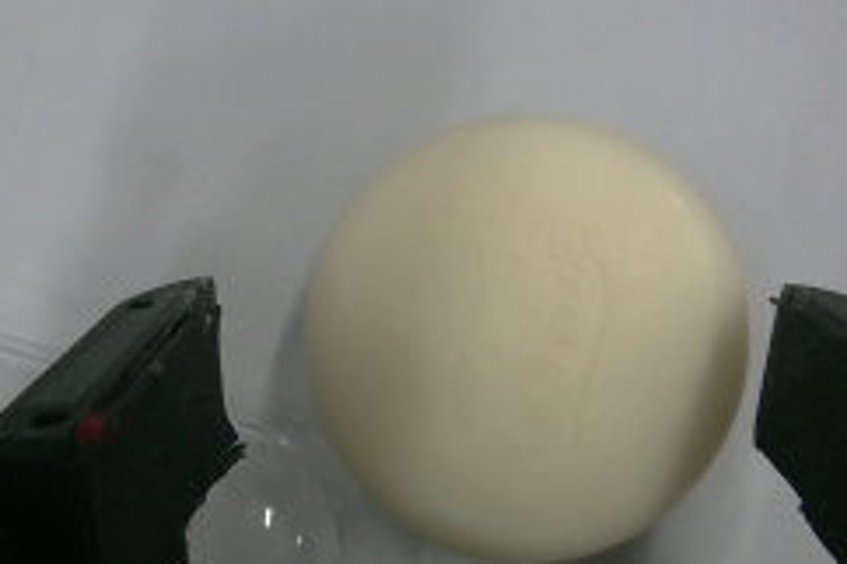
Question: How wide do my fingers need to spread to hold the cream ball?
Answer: About 6.2 centimetres, judging by the image.

